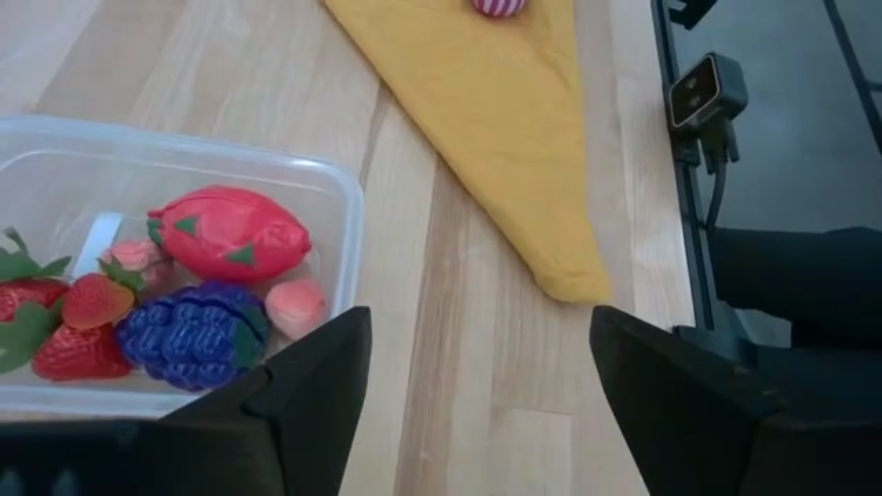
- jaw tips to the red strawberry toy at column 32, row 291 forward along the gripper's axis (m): 0.074
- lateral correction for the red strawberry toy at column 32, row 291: left
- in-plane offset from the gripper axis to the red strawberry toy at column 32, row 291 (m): left 0.186 and down 0.025
